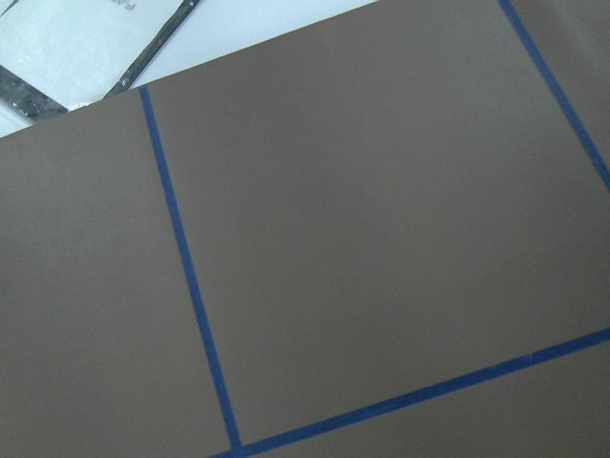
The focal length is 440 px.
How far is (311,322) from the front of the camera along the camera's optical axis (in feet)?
1.34

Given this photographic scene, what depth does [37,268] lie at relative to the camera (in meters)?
0.46

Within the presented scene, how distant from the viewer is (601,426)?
358 millimetres

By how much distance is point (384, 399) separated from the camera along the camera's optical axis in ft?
1.27

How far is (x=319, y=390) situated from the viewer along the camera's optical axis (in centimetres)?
39.4

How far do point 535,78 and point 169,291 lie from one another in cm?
42.0

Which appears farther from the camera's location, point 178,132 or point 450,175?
point 178,132

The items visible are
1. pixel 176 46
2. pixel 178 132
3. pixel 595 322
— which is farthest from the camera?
pixel 176 46

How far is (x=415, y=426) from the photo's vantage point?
378 mm

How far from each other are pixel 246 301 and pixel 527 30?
0.40m

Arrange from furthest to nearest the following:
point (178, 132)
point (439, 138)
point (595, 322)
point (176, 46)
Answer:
1. point (176, 46)
2. point (178, 132)
3. point (439, 138)
4. point (595, 322)

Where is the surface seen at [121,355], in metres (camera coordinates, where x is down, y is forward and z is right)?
(0.119, 0.426, -0.177)

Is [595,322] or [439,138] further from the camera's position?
[439,138]

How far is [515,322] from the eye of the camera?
38.7cm

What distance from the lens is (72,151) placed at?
0.49 m

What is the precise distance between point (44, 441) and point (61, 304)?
0.419 ft

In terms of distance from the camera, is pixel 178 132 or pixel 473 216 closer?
pixel 473 216

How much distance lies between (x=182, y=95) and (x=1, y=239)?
0.25 metres

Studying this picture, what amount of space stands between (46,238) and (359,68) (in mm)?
377

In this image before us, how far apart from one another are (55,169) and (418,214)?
0.39 meters

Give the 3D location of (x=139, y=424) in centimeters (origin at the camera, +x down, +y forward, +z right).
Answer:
(17.7, 40.8, -15.3)

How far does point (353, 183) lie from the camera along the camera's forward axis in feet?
1.44

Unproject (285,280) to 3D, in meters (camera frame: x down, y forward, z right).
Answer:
(0.046, 0.423, -0.019)
